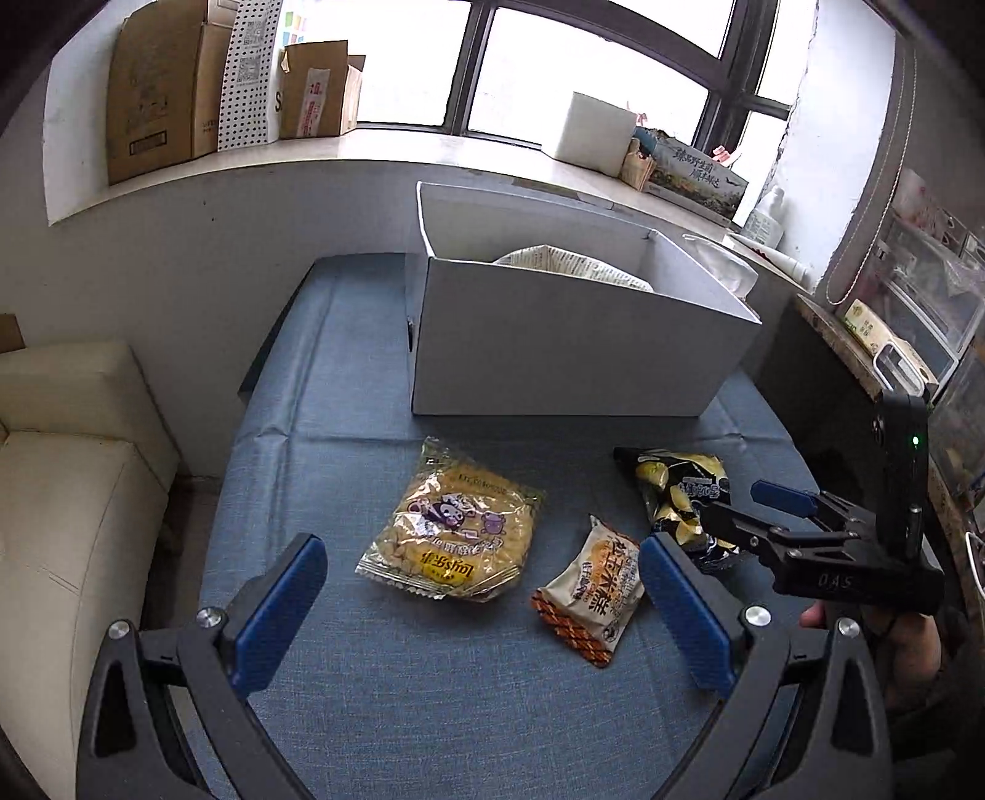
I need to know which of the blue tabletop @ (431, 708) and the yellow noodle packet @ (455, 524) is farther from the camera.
The yellow noodle packet

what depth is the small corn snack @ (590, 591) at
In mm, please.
185 millimetres

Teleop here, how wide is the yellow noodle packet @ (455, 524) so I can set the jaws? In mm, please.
76 millimetres

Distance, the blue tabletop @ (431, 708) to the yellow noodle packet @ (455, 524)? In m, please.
0.100 metres

